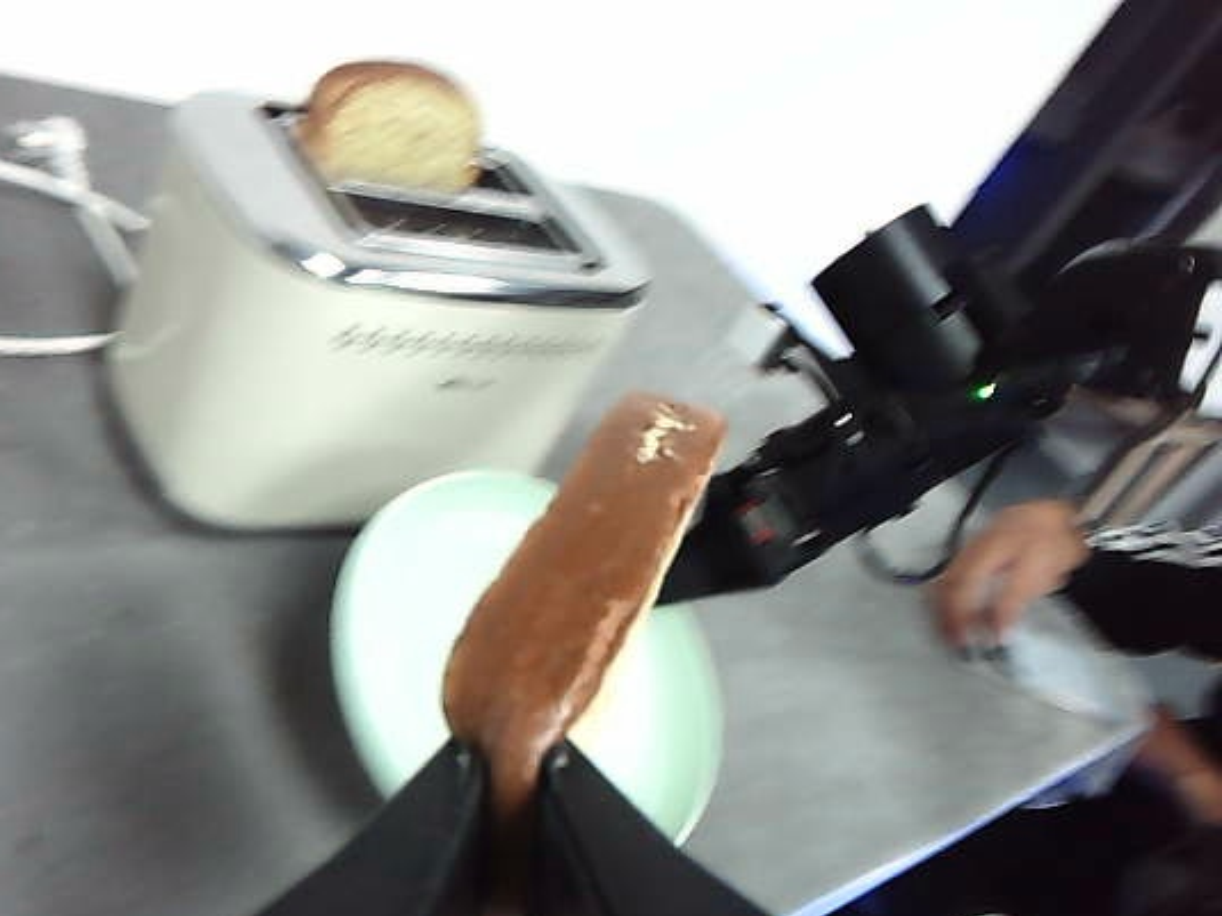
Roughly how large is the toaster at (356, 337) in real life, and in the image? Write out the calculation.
True size ≈ 24.6 cm
Opposite edges: (130, 289), (586, 386)
Size in pixels = √((586 − 130)² + (386 − 289)²) = 466 px
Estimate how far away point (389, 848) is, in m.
0.097
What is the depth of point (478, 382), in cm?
53.3
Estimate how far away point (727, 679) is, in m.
0.659
